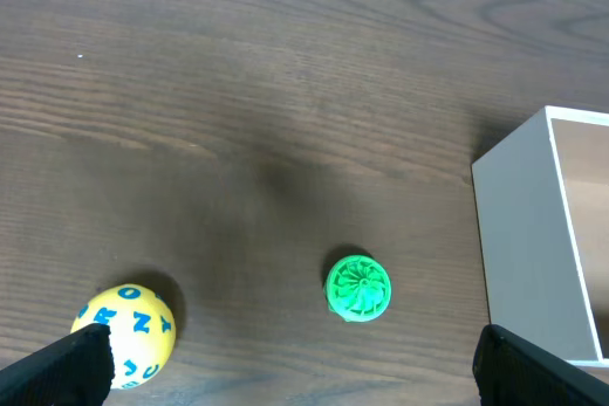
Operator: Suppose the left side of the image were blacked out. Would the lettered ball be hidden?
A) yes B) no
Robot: A) yes
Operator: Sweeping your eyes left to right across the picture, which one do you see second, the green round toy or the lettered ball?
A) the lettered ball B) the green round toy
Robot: B) the green round toy
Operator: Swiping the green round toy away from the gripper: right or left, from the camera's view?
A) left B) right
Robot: B) right
